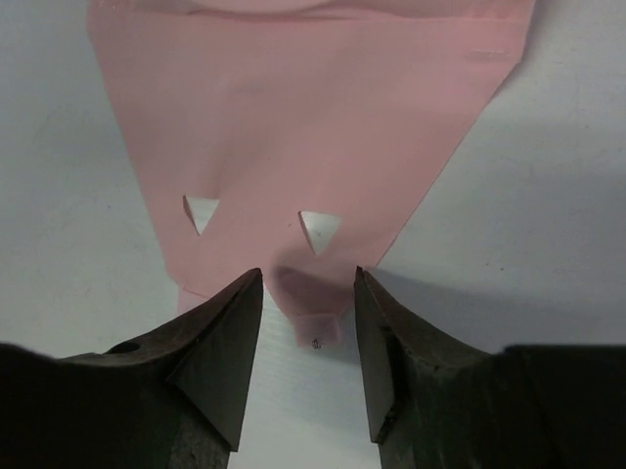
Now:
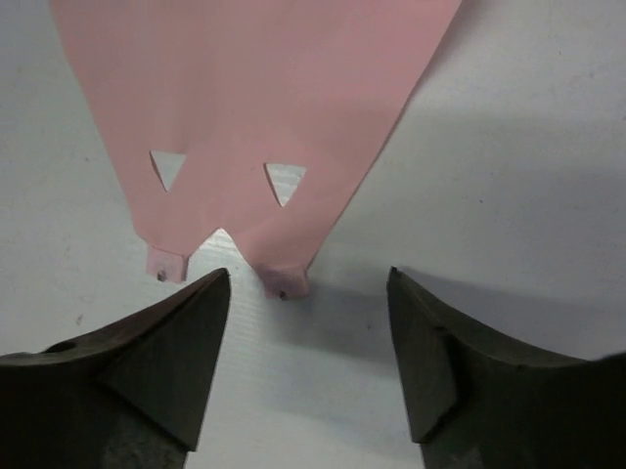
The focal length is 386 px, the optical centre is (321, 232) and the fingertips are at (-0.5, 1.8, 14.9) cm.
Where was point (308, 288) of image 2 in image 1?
[342, 337]
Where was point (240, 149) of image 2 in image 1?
[275, 196]
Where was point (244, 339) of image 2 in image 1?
[280, 382]
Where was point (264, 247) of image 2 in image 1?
[297, 294]
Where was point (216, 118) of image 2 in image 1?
[251, 166]
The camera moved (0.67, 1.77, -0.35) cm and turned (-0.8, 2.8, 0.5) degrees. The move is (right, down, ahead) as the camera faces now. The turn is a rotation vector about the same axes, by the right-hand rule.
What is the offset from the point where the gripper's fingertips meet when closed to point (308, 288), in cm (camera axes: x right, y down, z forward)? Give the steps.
Match in image 1: (342, 337)
Lens distortion: small
Without the rotation = (342, 337) rotated by (0.8, -2.8, -0.5) degrees = (324, 331)
Disparity in y = 331 - 288 = 43 px
Pixels from centre = 331 - 232 = 99 px
Depth = (focal length · move down - pixels from centre · move ahead) / disparity = (386 · 1.77 - 99 · (-0.35)) / 43 = (683.22 - (-34.65)) / 43 = 717.87 / 43 = 16.7 cm
Right of the camera = (x - centre x) · depth / focal length = (308 - 321) · 16.7 / 386 = -0.6 cm
Down from the camera = (y - centre y) · depth / focal length = (288 - 232) · 16.7 / 386 = 2.4 cm
Offset = (right, down, depth) - fingertips = (-0.6, 2.4, 16.7) - (-0.5, 1.8, 14.9) = (-0.1, 0.6, 1.8) cm
Is that point where the fingertips would close? maybe
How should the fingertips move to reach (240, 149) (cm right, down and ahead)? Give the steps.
Match in image 1: (275, 196)
Lens distortion: small
Without the rotation = (275, 196) rotated by (0.8, -2.8, -0.5) degrees = (255, 191)
Disparity in y = 191 - 149 = 42 px
Pixels from centre = 191 - 232 = -41 px
Depth = (focal length · move down - pixels from centre · move ahead) / disparity = (386 · 1.77 - (-41) · (-0.35)) / 42 = (683.22 - 14.35) / 42 = 668.87 / 42 = 15.9 cm
Right of the camera = (x - centre x) · depth / focal length = (240 - 321) · 15.9 / 386 = -3.3 cm
Down from the camera = (y - centre y) · depth / focal length = (149 - 232) · 15.9 / 386 = -3.4 cm
Offset = (right, down, depth) - fingertips = (-3.3, -3.4, 15.9) - (-0.5, 1.8, 14.9) = (-2.8, -5.2, 1.0) cm
Is that point where the fingertips would close? no
